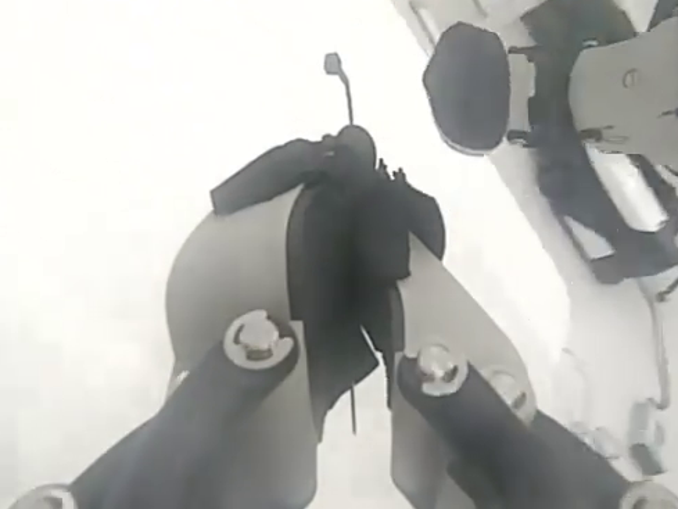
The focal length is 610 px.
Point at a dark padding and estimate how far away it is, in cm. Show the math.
Location: (466, 79)
Edge pixels: (466, 22), (466, 150)
Size in pixels = 150 - 22 = 128 px
Actual size ≈ 5.9 cm
Depth = focal length · actual size / size in pixels = 610 · 5.9 / 128 = 28.1 cm
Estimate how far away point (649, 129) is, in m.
0.266
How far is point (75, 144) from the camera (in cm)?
29.9
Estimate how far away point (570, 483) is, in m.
0.075
